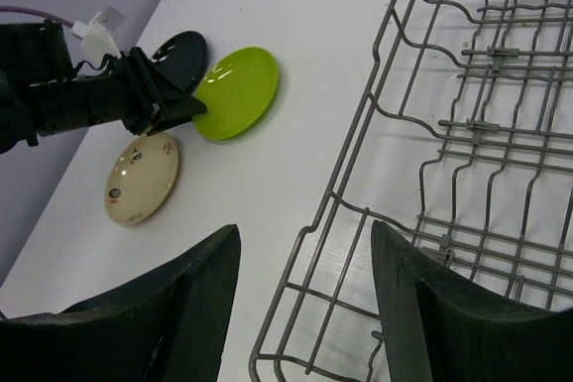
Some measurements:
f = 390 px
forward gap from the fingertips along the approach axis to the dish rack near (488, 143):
18 cm.
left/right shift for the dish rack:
Right 16 cm.
